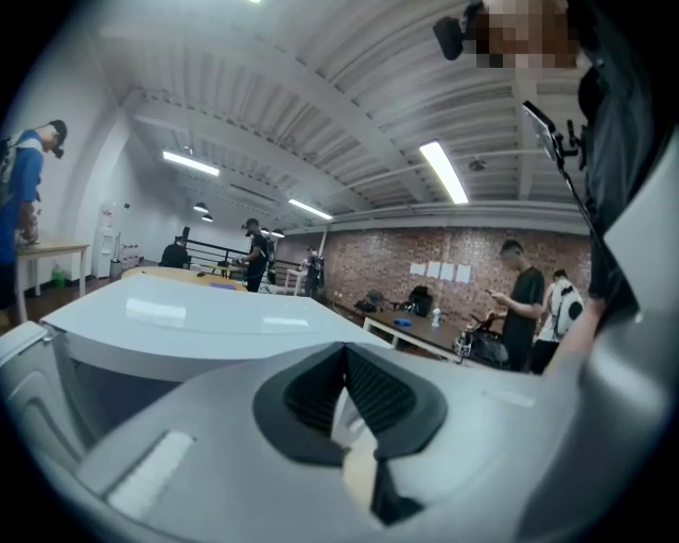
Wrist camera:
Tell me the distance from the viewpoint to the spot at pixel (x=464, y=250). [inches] 86.4 in.
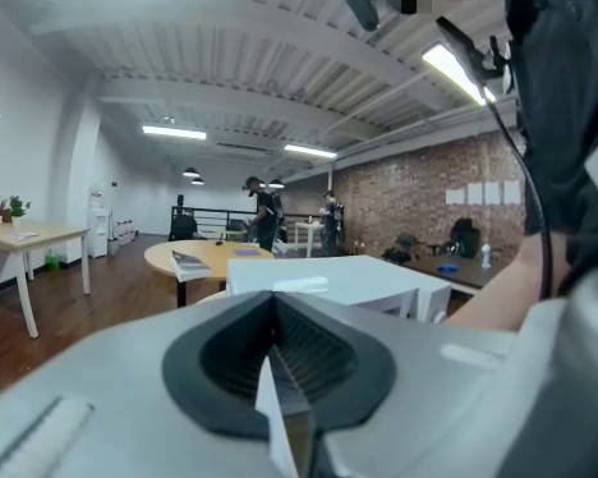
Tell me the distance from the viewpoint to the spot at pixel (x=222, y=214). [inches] 175.2 in.
